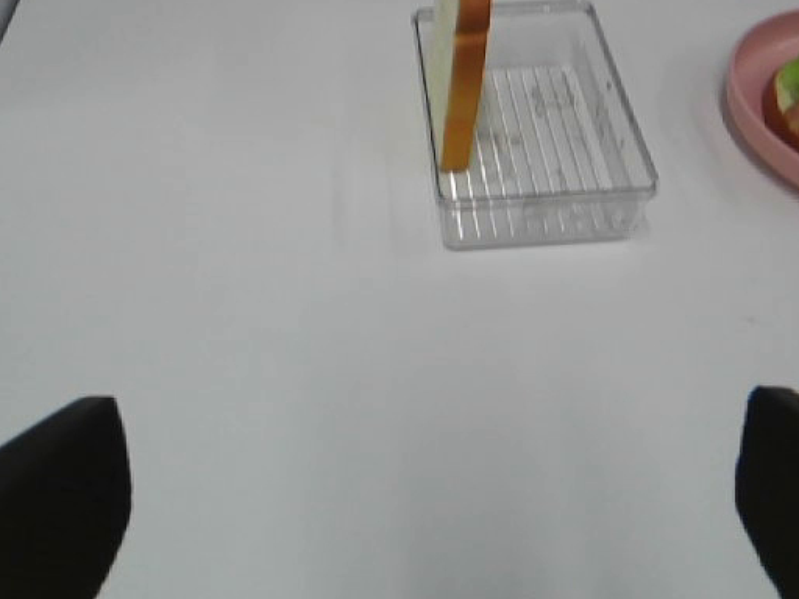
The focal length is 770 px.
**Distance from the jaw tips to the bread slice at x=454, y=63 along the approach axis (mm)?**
367 mm

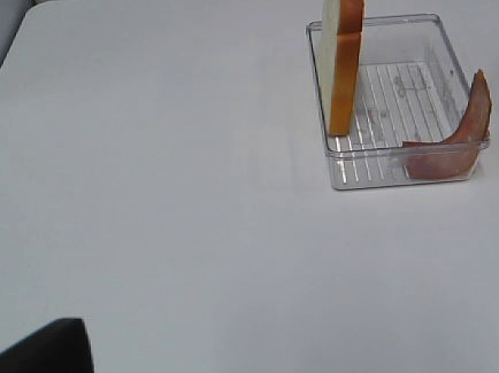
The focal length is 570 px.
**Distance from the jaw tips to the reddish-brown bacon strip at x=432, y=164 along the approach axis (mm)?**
354 mm

